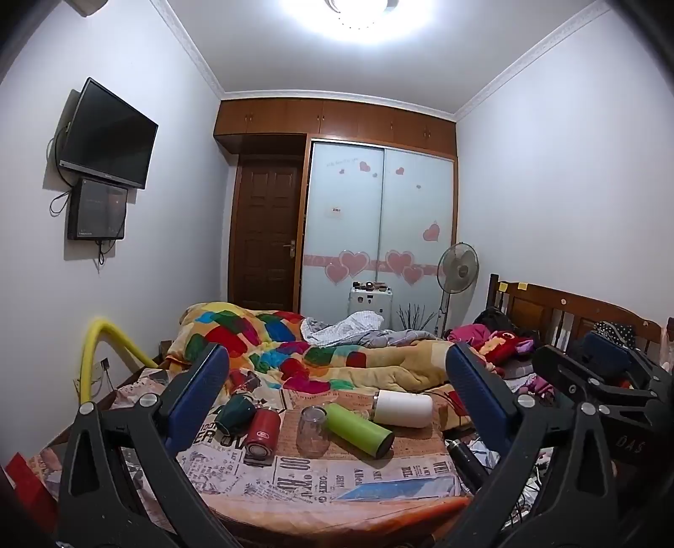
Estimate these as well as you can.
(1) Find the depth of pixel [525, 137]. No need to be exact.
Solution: The depth at pixel [525, 137] is 1.2 metres.
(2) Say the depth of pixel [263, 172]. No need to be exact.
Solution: The depth at pixel [263, 172] is 2.9 metres.
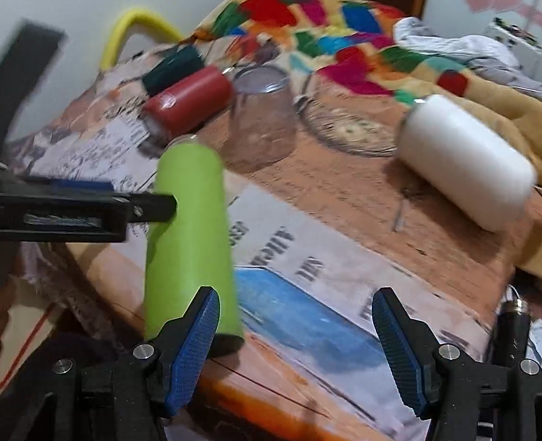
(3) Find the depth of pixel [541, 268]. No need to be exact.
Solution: The depth at pixel [541, 268] is 0.3 metres.
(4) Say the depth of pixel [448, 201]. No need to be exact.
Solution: The depth at pixel [448, 201] is 0.3 metres.
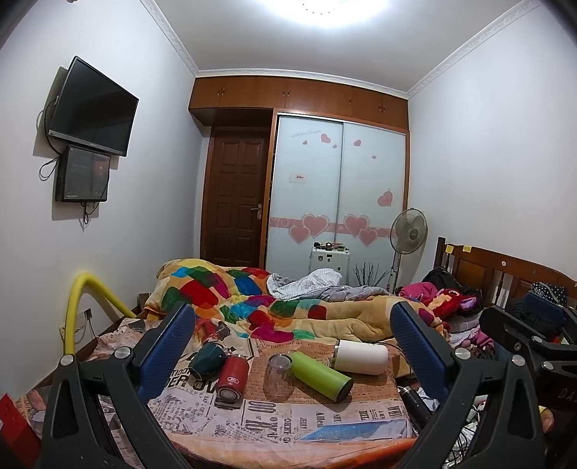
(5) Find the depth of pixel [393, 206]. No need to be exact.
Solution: The depth at pixel [393, 206] is 2.4 metres.
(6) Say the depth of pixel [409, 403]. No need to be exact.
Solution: The depth at pixel [409, 403] is 0.4 metres.
